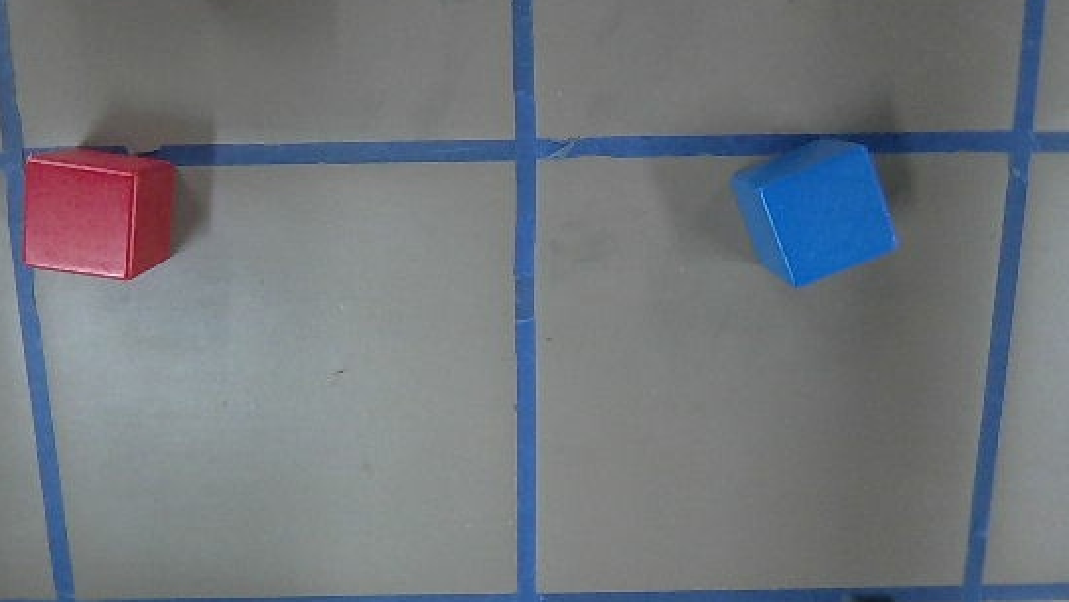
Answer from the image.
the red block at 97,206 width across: 6.2 cm
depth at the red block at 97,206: 39.7 cm
